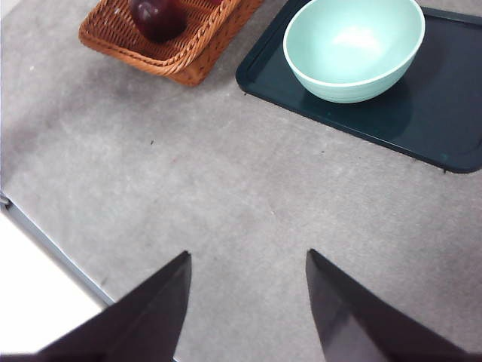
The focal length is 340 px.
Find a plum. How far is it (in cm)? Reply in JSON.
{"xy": [157, 18], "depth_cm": 41.6}
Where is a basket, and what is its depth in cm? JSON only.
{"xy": [187, 53], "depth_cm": 34.9}
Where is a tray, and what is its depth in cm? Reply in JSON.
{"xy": [444, 143], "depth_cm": 29.3}
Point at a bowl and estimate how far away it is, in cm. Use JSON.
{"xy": [352, 45], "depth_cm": 35.9}
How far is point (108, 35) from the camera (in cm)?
45.0
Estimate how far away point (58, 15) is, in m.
0.580
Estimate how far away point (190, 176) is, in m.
0.360
